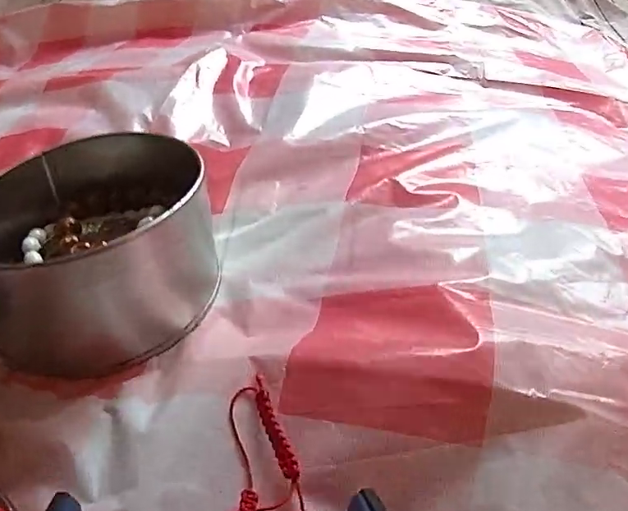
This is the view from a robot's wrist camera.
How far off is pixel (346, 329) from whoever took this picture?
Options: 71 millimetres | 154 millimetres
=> 154 millimetres
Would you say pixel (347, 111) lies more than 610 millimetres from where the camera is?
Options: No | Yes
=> No
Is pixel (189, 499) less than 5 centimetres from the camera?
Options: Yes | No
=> No
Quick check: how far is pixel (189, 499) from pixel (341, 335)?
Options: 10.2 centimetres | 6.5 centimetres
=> 6.5 centimetres
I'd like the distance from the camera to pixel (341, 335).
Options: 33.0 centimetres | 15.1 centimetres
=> 15.1 centimetres
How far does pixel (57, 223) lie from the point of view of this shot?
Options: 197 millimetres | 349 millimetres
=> 197 millimetres
